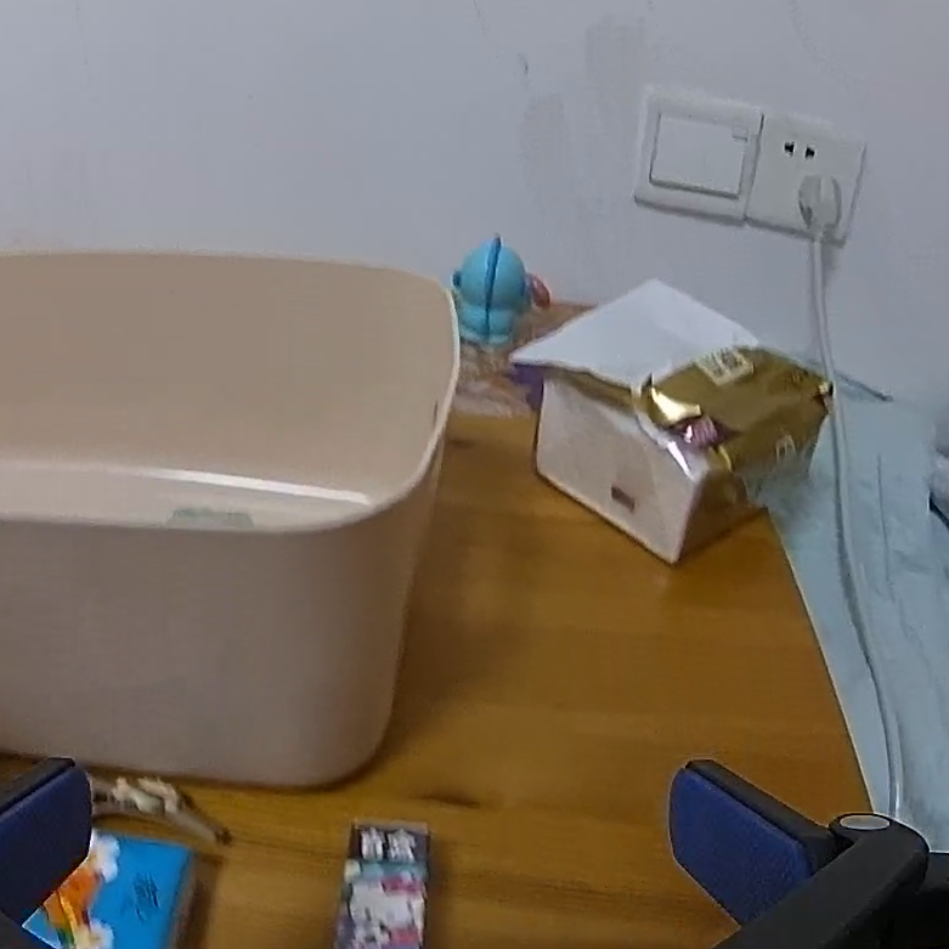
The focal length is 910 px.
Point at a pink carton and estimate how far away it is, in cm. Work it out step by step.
Position in the image: (384, 913)
Edges: (337, 912), (426, 920)
Apparent size = √((426 - 337)² + (920 - 912)²) = 89 px
Physical size ≈ 2.4 cm
Depth = focal length × physical size / apparent size = 910 × 2.4 / 89 = 24.5 cm
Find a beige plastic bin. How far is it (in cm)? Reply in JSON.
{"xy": [111, 603], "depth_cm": 23.0}
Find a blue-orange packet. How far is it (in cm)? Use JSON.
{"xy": [123, 907], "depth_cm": 23.2}
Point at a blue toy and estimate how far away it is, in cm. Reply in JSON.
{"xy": [490, 287], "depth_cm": 56.1}
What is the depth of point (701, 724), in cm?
32.9
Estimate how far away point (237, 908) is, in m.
0.259
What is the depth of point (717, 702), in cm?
33.9
